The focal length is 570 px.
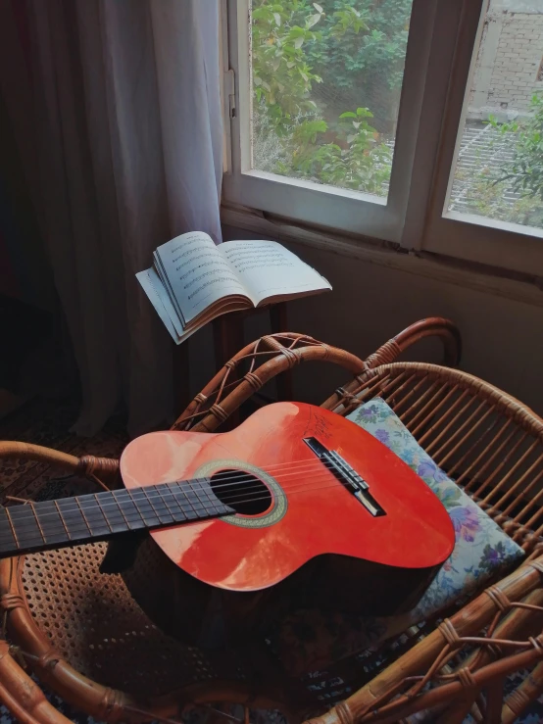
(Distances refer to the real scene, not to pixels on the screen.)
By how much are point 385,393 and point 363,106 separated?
594 mm

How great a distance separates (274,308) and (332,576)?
0.68 m

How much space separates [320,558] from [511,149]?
32.0 inches

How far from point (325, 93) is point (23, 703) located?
3.86ft

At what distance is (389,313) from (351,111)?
441 mm

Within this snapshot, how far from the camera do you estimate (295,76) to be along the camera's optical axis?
4.07 ft

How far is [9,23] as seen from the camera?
132 centimetres

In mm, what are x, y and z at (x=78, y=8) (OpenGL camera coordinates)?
(-386, 709, -1142)

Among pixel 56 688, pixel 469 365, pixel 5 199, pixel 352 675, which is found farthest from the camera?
pixel 5 199

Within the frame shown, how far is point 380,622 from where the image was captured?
72 centimetres

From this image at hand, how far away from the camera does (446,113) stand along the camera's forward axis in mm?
1044

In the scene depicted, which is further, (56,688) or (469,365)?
(469,365)

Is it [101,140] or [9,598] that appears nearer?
[9,598]

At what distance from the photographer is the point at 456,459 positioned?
1311mm

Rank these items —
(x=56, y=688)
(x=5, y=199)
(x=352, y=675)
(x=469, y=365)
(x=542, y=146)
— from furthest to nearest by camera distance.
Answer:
(x=5, y=199) → (x=469, y=365) → (x=542, y=146) → (x=352, y=675) → (x=56, y=688)

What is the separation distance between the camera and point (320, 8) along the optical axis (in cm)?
114

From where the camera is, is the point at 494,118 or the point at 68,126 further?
the point at 68,126

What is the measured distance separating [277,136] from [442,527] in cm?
96

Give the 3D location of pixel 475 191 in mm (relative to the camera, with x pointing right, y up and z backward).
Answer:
(394, 329, -1099)

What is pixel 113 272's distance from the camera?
1.46 metres

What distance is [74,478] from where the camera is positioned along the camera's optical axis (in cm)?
143

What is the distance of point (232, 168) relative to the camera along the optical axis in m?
1.39

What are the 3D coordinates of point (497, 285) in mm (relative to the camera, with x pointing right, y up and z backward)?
(442, 150, -1116)
